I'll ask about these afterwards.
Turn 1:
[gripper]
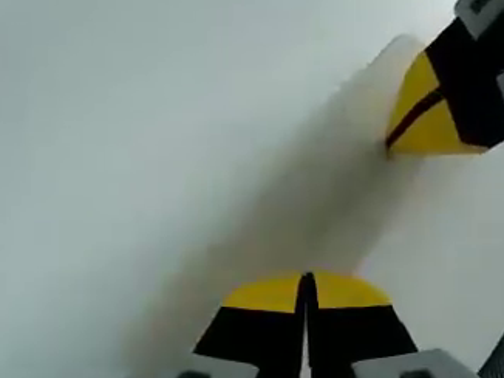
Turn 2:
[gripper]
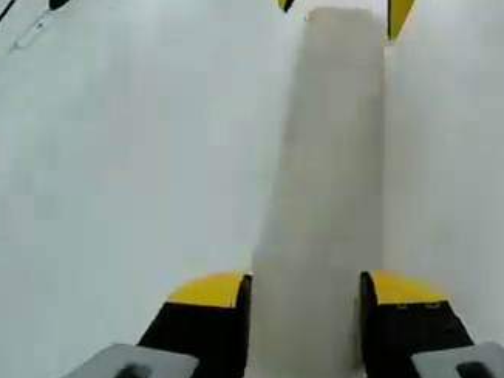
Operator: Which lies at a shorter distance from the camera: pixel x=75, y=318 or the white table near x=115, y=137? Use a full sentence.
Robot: Measured from the camera, the closer of pixel x=75, y=318 and the white table near x=115, y=137 is pixel x=75, y=318.
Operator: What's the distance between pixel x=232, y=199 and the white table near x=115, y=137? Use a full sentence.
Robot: Taking depth into account, pixel x=232, y=199 and the white table near x=115, y=137 are 10.5 centimetres apart.
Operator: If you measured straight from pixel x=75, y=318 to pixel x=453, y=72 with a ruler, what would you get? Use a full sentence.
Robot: Measured in 3D, the distance from pixel x=75, y=318 to pixel x=453, y=72 is 31.6 centimetres.
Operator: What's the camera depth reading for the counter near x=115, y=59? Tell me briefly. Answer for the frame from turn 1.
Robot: The counter near x=115, y=59 is at a depth of 16.1 centimetres.
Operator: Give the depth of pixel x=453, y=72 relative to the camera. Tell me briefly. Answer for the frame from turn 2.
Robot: The distance from the camera to pixel x=453, y=72 is 20.4 centimetres.
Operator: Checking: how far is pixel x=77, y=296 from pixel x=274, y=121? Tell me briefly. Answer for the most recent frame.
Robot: The 3D distance between pixel x=77, y=296 and pixel x=274, y=121 comes to 17.2 centimetres.
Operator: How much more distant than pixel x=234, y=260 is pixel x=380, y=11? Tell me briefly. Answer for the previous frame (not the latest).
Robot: The extra depth of pixel x=380, y=11 over pixel x=234, y=260 is 5.2 centimetres.
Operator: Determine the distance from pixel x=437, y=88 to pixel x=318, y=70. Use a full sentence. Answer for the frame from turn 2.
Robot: The direct distance between pixel x=437, y=88 and pixel x=318, y=70 works out to 8.8 centimetres.
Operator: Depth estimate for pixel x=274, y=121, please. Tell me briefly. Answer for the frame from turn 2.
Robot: The camera is separated from pixel x=274, y=121 by 20.9 centimetres.
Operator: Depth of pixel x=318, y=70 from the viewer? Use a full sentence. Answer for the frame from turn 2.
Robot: The estimated depth of pixel x=318, y=70 from the camera is 21.4 centimetres.
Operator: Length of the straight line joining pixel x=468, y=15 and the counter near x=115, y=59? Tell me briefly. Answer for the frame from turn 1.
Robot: From pixel x=468, y=15 to the counter near x=115, y=59 it is 17.5 centimetres.
